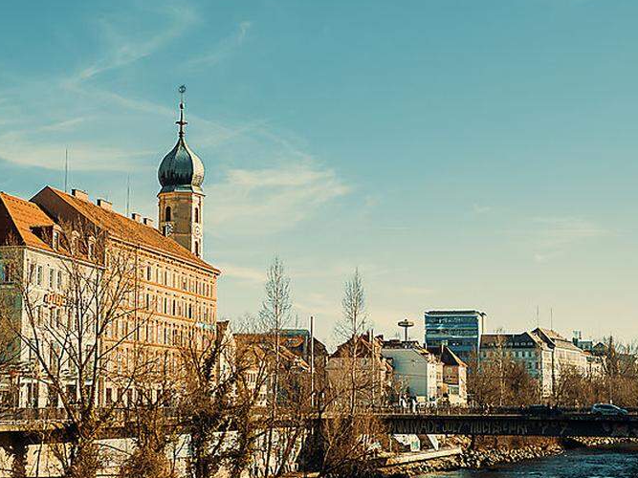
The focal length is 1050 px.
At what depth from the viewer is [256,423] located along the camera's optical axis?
5882cm

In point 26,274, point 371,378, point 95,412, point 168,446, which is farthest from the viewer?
point 371,378

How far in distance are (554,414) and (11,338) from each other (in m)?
40.0

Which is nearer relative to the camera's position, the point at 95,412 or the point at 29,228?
the point at 95,412

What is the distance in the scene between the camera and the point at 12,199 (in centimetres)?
7142

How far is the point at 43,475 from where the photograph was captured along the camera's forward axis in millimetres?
46078

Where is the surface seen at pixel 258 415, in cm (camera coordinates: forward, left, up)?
(6030, 348, -1020)

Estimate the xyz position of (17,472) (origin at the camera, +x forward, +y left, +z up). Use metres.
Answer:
(44.54, 13.04, -10.13)

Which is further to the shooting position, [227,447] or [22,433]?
[227,447]

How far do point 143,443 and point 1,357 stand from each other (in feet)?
35.8

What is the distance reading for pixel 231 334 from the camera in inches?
2410

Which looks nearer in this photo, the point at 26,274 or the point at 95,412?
the point at 95,412

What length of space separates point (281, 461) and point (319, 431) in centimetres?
327

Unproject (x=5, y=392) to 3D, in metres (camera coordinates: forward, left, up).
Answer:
(55.49, 16.89, -8.27)

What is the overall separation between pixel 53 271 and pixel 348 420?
21.9 metres

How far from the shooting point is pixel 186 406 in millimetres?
52295

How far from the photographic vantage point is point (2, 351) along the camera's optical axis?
42.8 meters

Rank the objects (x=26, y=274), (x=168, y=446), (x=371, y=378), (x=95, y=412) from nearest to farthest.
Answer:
(x=95, y=412), (x=168, y=446), (x=26, y=274), (x=371, y=378)

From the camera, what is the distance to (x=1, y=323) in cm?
4932

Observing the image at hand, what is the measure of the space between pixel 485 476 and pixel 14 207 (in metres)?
39.2

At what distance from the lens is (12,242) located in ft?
214

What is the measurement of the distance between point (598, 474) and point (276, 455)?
90.2ft

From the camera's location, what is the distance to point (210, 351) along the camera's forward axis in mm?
56450
